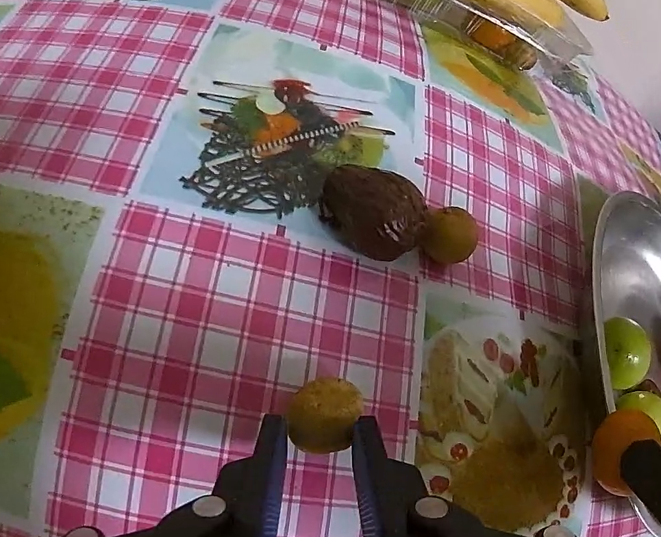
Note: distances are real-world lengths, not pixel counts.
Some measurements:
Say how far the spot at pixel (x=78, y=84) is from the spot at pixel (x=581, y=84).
0.458 metres
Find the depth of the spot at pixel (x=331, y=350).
0.153 metres
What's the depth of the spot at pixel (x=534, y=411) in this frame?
0.176 metres
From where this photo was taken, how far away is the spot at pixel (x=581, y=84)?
0.371 metres
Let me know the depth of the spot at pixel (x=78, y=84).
0.158 metres
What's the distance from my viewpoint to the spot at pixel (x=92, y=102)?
0.157 metres
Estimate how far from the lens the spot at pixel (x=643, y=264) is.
0.263 metres
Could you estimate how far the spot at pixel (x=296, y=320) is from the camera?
0.152 metres
